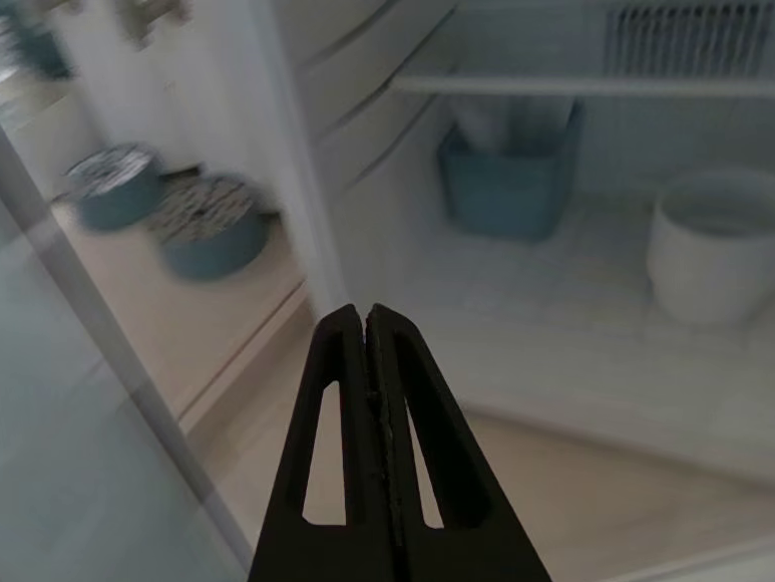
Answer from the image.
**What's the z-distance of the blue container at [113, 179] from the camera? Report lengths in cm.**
76.9 cm

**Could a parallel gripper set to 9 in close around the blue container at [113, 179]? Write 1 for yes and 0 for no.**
1

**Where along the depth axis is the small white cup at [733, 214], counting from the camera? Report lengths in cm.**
37.2 cm

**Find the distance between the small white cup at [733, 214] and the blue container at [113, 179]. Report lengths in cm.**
63.3 cm

